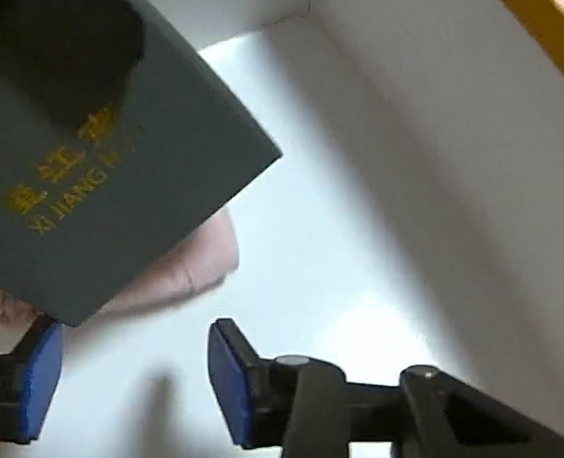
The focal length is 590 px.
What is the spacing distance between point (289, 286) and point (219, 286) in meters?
0.03

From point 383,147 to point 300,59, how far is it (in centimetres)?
6.1

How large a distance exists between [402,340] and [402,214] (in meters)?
0.06

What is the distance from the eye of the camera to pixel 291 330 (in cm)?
24.3

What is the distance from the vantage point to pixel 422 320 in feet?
0.83

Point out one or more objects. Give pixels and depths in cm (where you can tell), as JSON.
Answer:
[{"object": "folded pink cloth", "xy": [194, 267], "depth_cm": 22.7}, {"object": "container", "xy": [545, 5]}]

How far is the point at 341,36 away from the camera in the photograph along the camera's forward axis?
292mm

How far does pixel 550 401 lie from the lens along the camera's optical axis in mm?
245

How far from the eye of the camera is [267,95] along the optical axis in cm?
28.1

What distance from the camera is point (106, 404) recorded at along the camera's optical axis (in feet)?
0.72

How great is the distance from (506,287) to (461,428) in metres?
0.19

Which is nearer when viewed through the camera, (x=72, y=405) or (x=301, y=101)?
(x=72, y=405)

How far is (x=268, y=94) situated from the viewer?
281 millimetres

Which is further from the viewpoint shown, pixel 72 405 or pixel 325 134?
pixel 325 134

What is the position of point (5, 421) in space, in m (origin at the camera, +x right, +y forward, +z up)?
(-0.044, 0.088, -0.033)

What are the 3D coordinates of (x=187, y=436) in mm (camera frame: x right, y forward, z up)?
(-34, 222, -81)

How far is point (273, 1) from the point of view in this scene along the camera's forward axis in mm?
284
